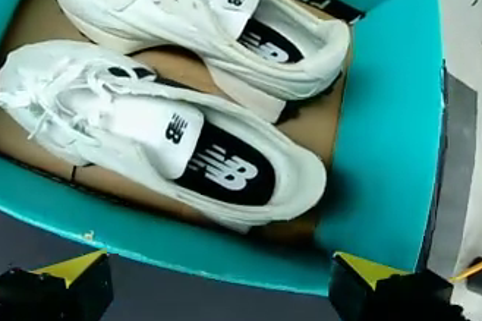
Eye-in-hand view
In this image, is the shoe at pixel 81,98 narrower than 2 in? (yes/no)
No.

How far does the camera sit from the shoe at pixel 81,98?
204 mm.

